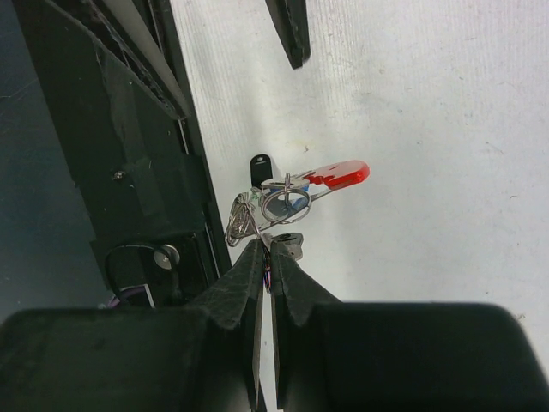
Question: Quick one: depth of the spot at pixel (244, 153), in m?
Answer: The spot at pixel (244, 153) sits about 0.360 m away.

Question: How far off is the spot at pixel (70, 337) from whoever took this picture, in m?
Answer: 0.032 m or so.

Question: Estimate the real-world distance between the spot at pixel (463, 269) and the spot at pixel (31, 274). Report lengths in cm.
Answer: That's roughly 51.6 cm.

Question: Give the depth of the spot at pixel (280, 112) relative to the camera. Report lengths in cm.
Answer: 34.7 cm or so.

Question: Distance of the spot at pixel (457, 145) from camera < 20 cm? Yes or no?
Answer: no

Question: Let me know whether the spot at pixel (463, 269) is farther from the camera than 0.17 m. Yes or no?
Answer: yes

